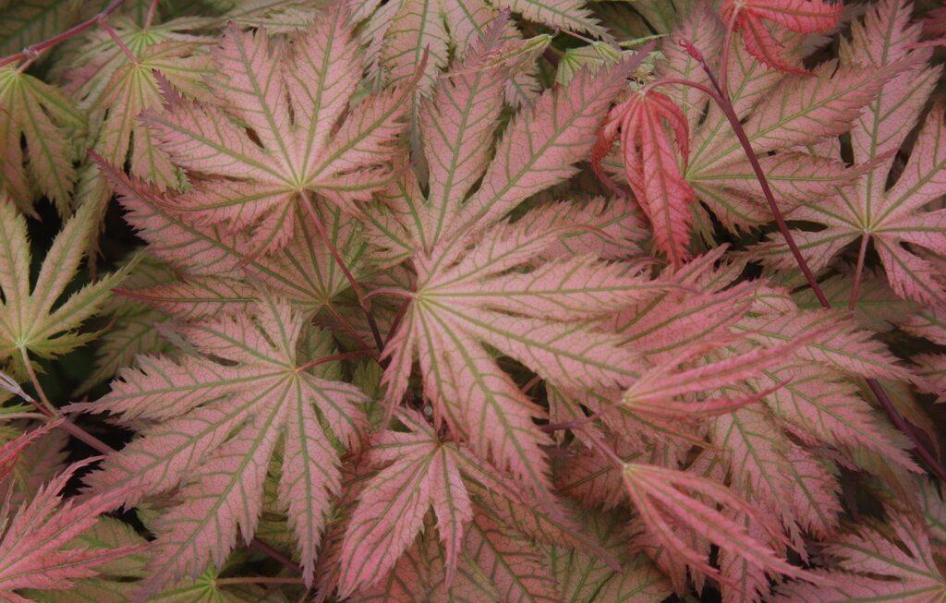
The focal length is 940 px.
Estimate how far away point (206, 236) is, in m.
0.285
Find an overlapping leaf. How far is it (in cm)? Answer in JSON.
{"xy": [233, 437], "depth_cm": 27.5}
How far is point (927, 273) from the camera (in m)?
0.299
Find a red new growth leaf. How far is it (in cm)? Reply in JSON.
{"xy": [652, 164], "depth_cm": 26.6}
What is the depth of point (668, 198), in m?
0.266
